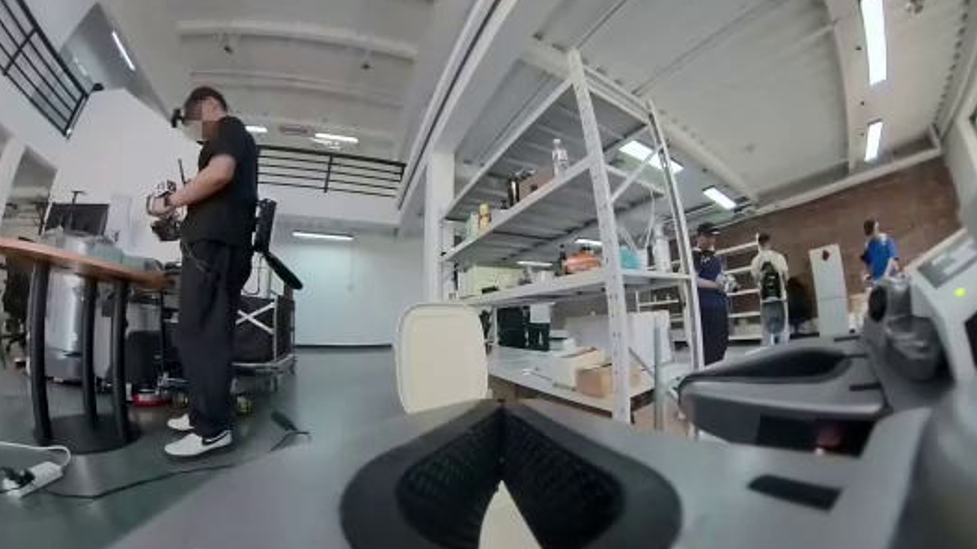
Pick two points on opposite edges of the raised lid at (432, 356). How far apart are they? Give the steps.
True size ≈ 18.1 cm
Edge pixels: (395, 360), (484, 351)
Size in the image = sqrt((484 - 395)^2 + (360 - 351)^2) = 89 px
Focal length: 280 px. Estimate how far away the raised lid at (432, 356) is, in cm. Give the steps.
Distance from the camera = focal length * true size / size in the image = 280 * 18.1 / 89 = 56.9 cm
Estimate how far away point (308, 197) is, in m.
3.77
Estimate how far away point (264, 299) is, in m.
1.91
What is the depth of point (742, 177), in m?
3.67
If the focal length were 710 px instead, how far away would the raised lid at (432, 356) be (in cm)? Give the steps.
Distance from the camera = focal length * true size / size in the image = 710 * 18.1 / 89 = 144.4 cm
